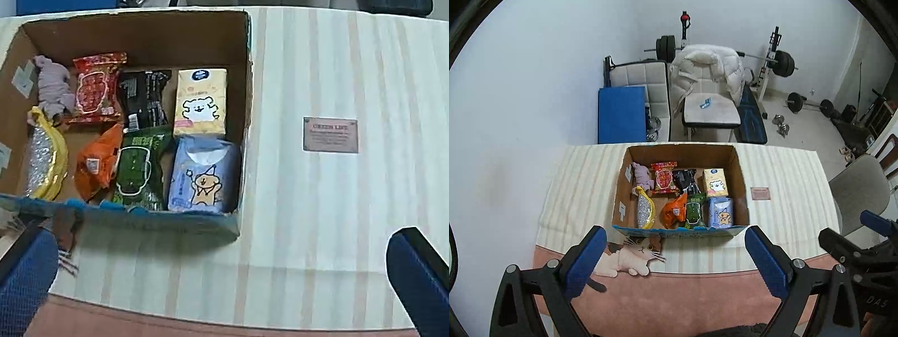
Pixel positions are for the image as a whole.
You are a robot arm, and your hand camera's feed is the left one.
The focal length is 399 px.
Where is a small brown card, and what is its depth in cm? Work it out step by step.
Location: (330, 135)
Endpoints: (303, 134), (357, 137)
Size in pixels = sqrt((357 - 303)^2 + (137 - 134)^2) = 54 px
Actual size: about 7.3 cm
Depth = focal length * actual size / size in pixels = 399 * 7.3 / 54 = 53.9 cm
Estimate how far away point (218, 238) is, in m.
0.469
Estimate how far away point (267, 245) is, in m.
0.460
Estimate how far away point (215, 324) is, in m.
0.421
